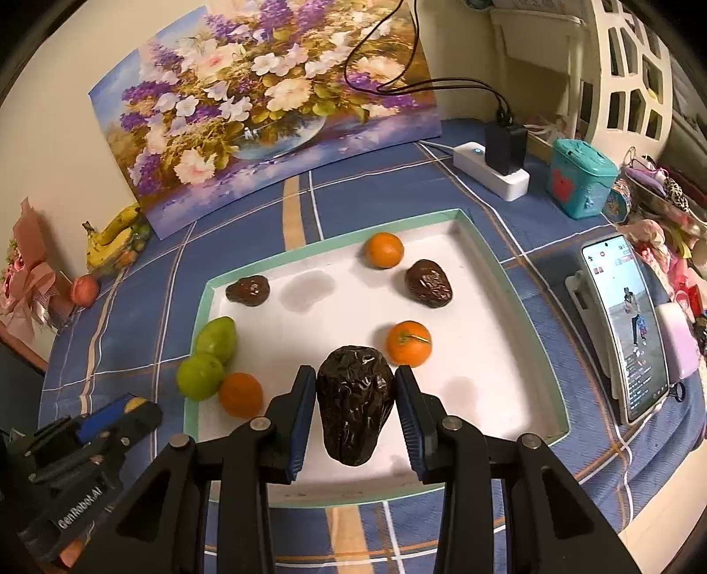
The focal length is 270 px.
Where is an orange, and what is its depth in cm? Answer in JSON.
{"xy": [408, 343], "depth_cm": 18.6}
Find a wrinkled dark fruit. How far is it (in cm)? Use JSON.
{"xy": [354, 404], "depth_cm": 10.3}
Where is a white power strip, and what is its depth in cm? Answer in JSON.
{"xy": [490, 175], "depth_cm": 28.9}
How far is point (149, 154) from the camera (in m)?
0.33
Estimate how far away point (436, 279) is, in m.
0.21
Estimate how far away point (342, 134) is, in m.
0.39
